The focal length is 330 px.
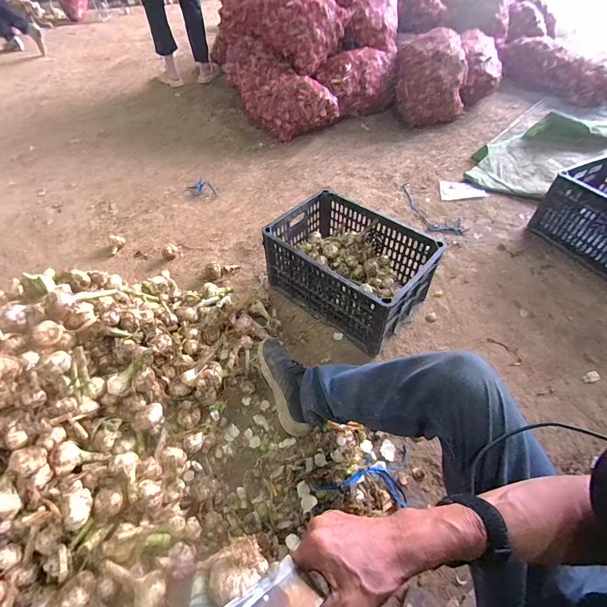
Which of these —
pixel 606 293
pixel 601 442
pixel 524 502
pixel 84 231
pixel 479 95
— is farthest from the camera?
pixel 479 95

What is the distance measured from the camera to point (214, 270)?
1158 mm

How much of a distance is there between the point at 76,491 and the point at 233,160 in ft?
5.285

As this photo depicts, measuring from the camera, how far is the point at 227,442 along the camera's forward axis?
81.7cm

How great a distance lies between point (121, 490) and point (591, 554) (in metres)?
0.756

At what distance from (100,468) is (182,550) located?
24.7 cm

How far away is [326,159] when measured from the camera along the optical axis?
68.95 inches

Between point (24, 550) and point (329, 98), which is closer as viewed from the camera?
point (24, 550)

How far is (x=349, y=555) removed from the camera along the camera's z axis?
307mm

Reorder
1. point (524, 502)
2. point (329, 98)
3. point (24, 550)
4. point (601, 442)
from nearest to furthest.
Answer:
point (524, 502), point (24, 550), point (601, 442), point (329, 98)

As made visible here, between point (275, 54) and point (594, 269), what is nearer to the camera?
point (594, 269)

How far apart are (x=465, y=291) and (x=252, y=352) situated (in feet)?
2.396

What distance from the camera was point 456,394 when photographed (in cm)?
51.0

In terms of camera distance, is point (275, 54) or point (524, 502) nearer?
point (524, 502)

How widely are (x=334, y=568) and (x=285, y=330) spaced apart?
0.744 m

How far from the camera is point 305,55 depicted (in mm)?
1810

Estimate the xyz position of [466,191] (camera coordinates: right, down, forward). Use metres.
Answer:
(0.748, -0.513, 1.530)

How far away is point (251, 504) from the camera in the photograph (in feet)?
2.386

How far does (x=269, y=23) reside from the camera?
1.778 m

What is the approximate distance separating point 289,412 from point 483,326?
2.157 ft

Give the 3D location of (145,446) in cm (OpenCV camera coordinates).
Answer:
(-36.8, 33.2, 77.5)

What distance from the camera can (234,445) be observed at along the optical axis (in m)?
0.817

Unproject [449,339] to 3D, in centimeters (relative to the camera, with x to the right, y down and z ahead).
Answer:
(43.7, 10.7, 99.6)
